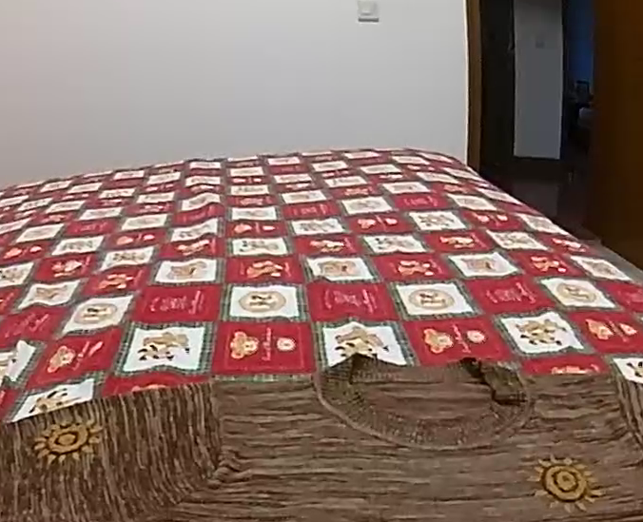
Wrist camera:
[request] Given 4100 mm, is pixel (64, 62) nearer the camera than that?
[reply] yes
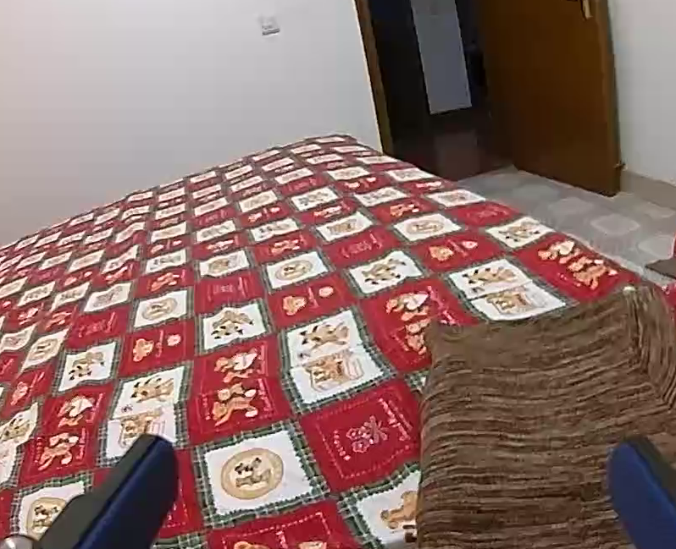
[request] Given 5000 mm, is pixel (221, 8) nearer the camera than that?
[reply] yes
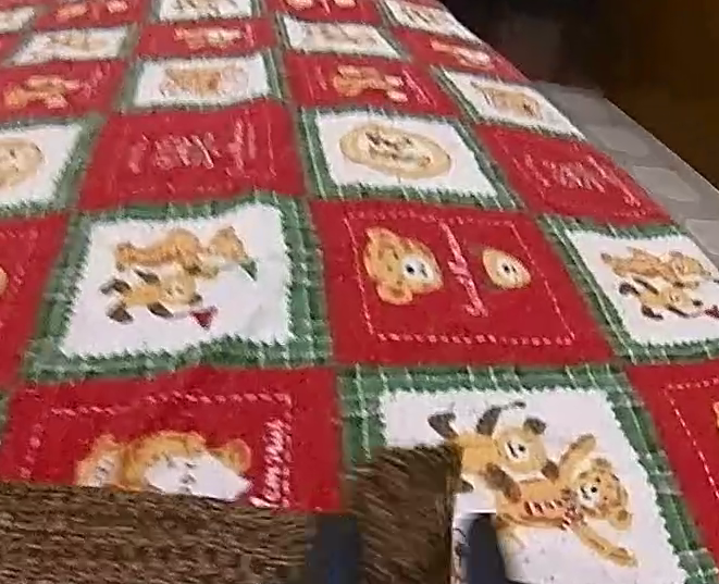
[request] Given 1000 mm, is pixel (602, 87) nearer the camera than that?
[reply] no
